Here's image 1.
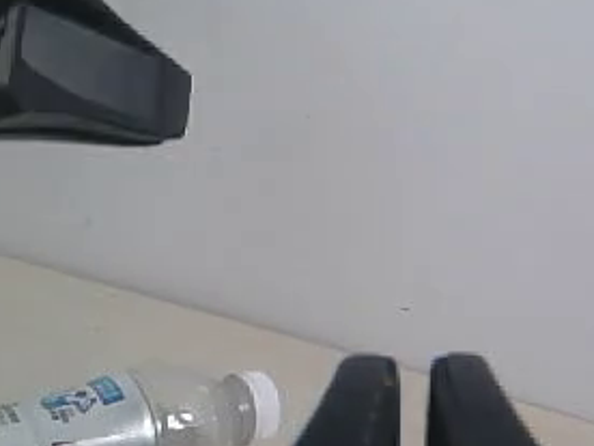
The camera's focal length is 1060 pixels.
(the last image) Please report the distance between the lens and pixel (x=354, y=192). 0.738 metres
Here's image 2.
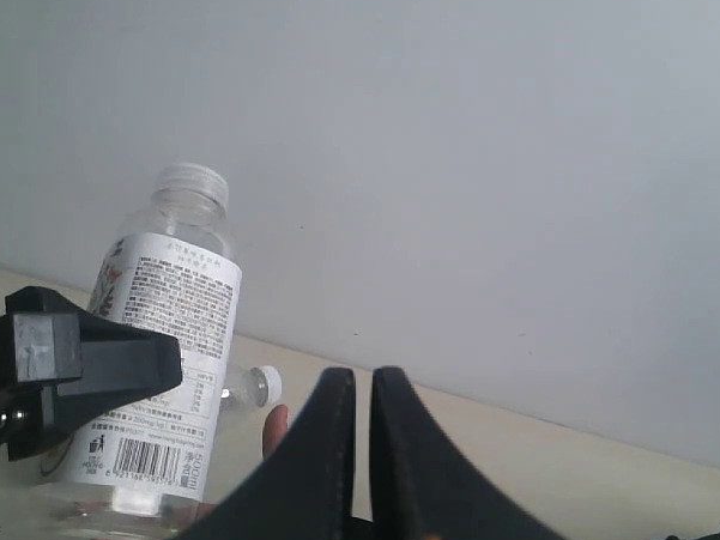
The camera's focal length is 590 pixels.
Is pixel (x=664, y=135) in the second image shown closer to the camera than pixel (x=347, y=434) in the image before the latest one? nope
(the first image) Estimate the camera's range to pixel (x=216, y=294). 0.803 metres
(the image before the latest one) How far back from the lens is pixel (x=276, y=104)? 0.735 metres
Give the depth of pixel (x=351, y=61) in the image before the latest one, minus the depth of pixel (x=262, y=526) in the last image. 0.639 metres
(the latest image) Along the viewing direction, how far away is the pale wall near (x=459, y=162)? 0.657 metres
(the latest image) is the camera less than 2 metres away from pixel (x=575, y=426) yep
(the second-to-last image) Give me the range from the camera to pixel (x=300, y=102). 0.728 metres
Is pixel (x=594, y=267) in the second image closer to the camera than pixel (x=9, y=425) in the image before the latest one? nope
